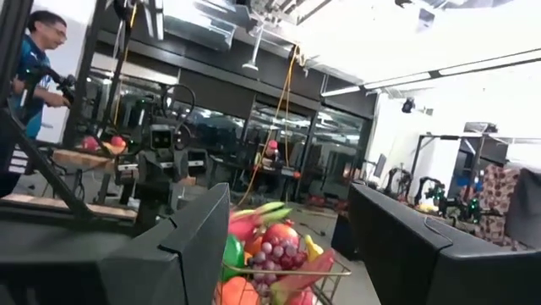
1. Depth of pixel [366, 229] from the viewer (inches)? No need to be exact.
3 inches
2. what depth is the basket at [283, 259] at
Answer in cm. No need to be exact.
44 centimetres
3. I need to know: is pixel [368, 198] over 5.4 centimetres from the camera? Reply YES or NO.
YES
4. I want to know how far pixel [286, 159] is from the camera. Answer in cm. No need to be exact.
500 centimetres
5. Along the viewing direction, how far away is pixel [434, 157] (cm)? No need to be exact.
388 centimetres
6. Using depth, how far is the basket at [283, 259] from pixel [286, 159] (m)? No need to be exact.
4.57 metres
